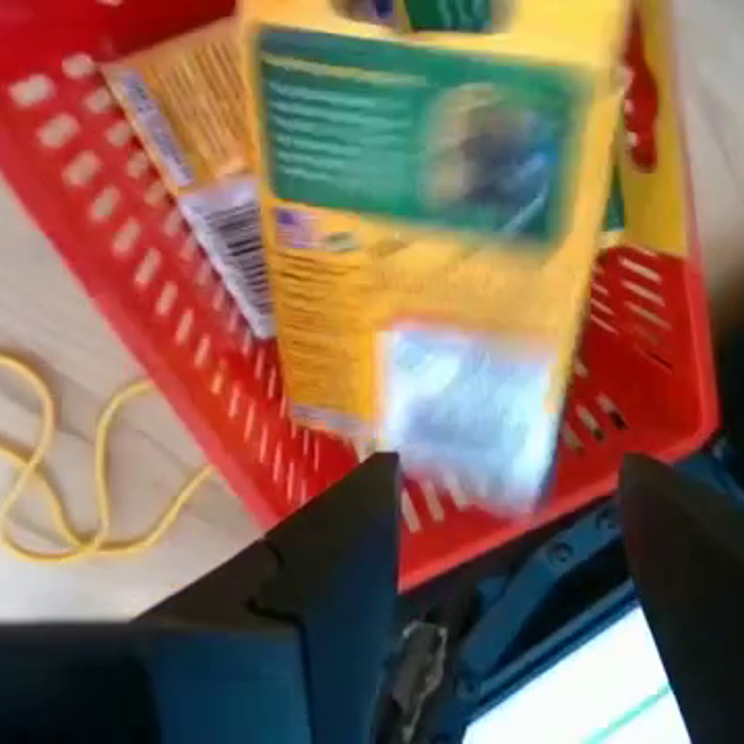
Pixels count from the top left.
Input: Q: Based on the wrist camera image, which vertical direction must the end effector shift to point directly at the red basket @ [11, 52]? Format: JSON
Output: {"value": "up"}
Input: How should I move, left or right, to get my gripper in line with the red basket @ [11, 52]? Format: JSON
Output: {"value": "left"}
Input: Tell me whether the jaws would still fall short of the red basket @ [11, 52] once pushed 0.9 centimeters along their axis. Format: JSON
Output: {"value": true}
